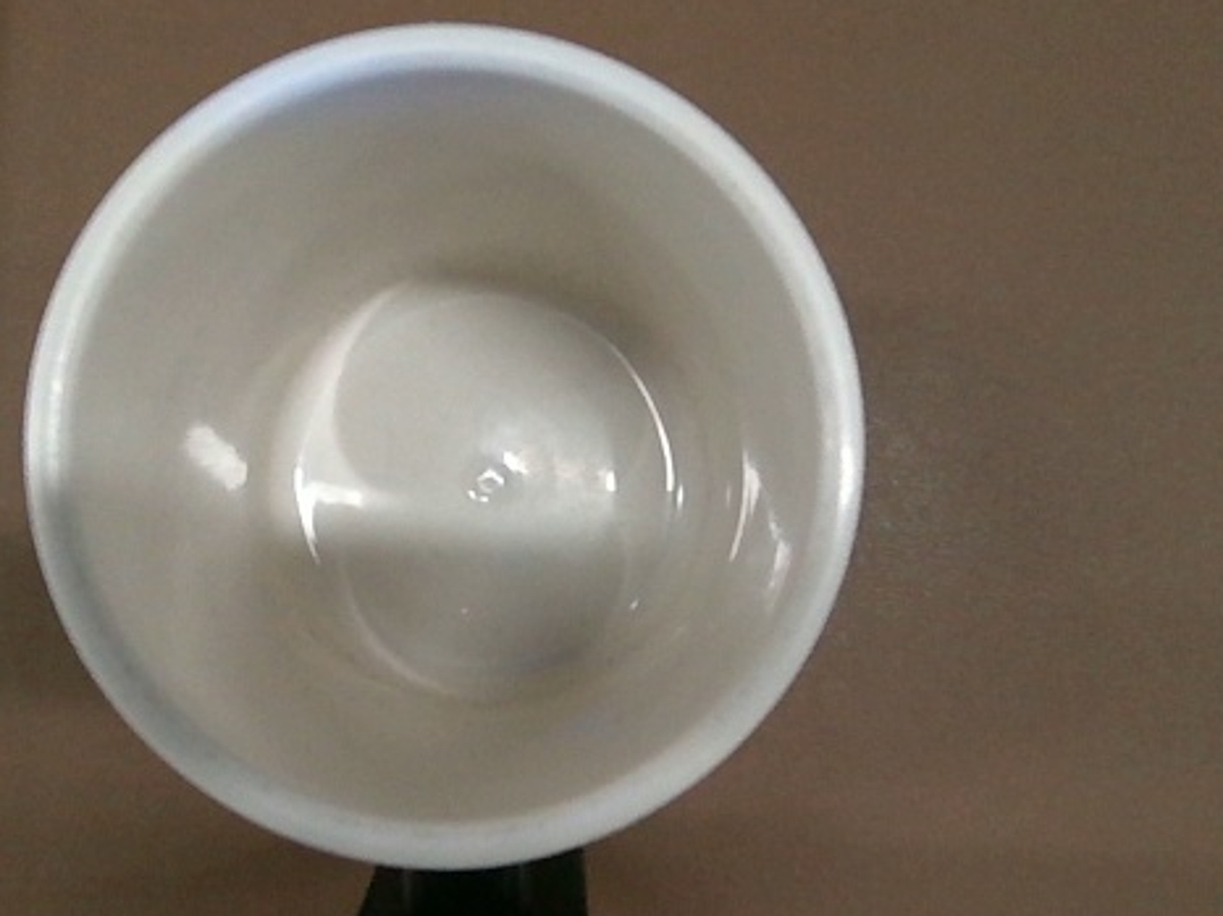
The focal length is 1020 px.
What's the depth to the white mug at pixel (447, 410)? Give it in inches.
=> Around 7.5 inches.
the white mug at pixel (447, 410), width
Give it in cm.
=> Close to 10.2 centimeters.
